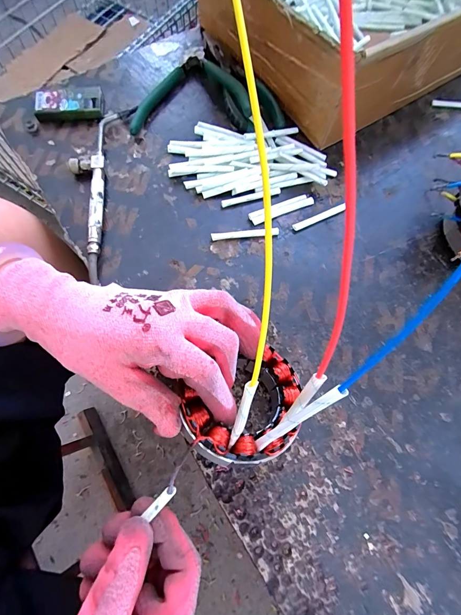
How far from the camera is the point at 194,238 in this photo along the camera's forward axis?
0.29 metres

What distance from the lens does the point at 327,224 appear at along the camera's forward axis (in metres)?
0.30

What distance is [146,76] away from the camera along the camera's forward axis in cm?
35.9

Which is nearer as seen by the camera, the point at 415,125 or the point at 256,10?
the point at 256,10

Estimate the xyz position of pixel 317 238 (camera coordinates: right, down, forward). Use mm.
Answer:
(83, -67, 300)

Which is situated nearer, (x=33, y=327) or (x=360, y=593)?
(x=33, y=327)

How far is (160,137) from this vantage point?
33.0 cm

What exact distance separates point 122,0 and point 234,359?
158.5cm

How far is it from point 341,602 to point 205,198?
339 mm

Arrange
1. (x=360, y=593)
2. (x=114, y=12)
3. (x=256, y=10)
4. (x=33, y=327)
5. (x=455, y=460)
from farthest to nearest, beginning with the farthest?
(x=114, y=12) → (x=256, y=10) → (x=455, y=460) → (x=360, y=593) → (x=33, y=327)

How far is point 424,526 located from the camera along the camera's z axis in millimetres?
220

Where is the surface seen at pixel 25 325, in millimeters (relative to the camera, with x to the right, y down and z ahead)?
(-121, 11, 176)

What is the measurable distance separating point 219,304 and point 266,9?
0.918 ft

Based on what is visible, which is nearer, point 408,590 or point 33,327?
point 33,327

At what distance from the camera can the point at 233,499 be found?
0.718ft

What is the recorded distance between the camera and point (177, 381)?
19.7 centimetres

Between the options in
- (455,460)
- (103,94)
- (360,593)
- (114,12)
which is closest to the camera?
(360,593)

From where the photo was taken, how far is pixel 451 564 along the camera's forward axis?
8.38 inches

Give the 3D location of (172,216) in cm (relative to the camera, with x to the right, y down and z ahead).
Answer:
(-5.7, -8.8, 29.8)

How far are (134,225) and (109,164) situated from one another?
7.5cm

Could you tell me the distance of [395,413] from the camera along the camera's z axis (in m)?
0.25

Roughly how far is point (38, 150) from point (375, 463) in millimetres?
426

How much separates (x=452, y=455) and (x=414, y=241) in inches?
7.57
